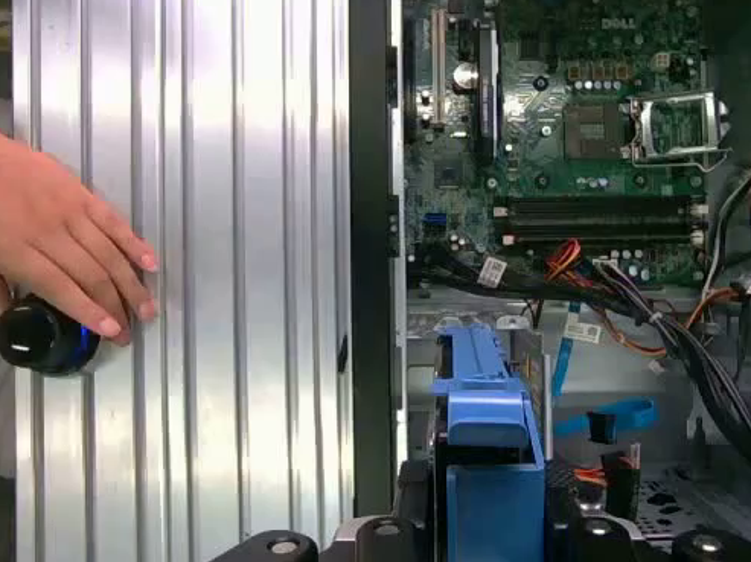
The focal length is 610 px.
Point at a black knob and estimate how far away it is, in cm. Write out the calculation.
Location: (34, 340)
Edges: (27, 367), (62, 312)
Size in the image = √((62 - 27)² + (367 - 312)²) = 65 px
Physical size ≈ 4.4 cm
Distance from the camera = focal length · physical size / size in the image = 610 · 4.4 / 65 = 41.3 cm
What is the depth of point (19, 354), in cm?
41.5
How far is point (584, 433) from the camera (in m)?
0.37
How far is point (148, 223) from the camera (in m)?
0.47
